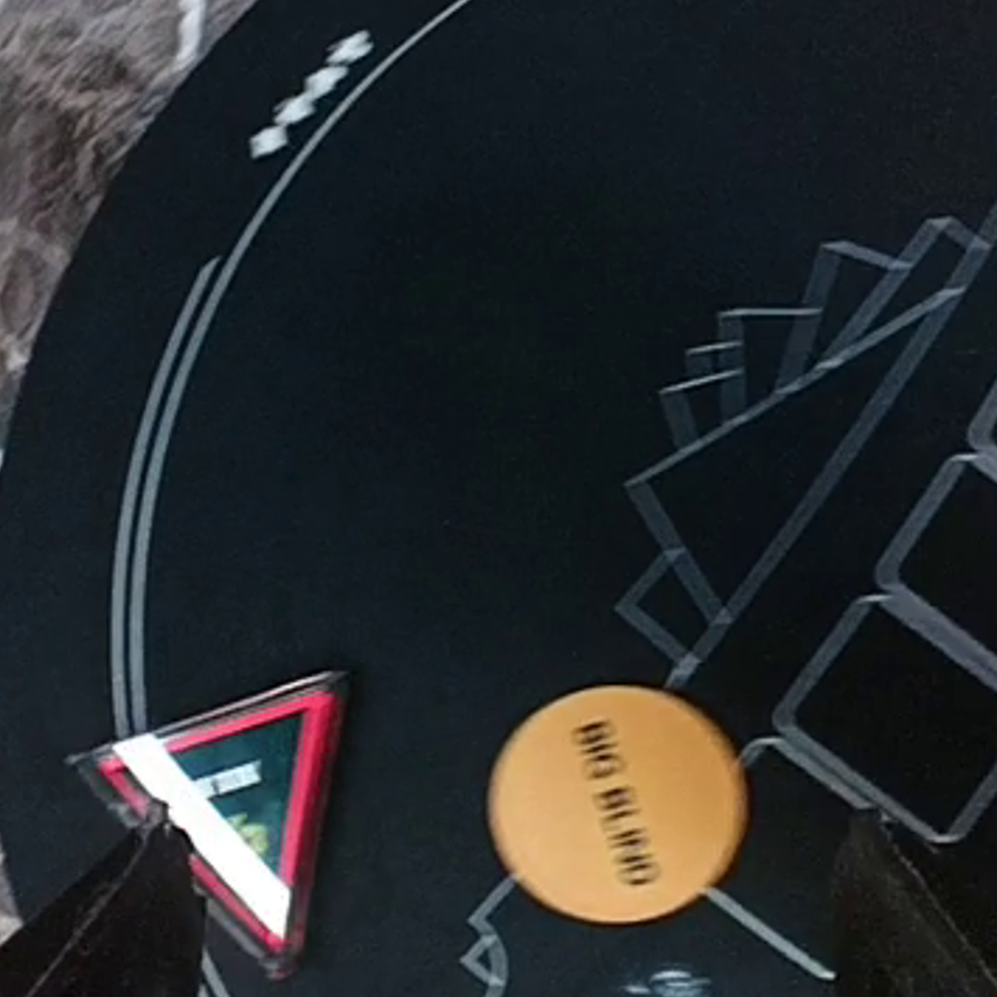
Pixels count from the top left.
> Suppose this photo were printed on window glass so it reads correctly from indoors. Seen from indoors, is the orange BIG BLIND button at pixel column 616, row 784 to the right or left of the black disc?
left
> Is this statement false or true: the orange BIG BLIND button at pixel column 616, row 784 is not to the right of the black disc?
true
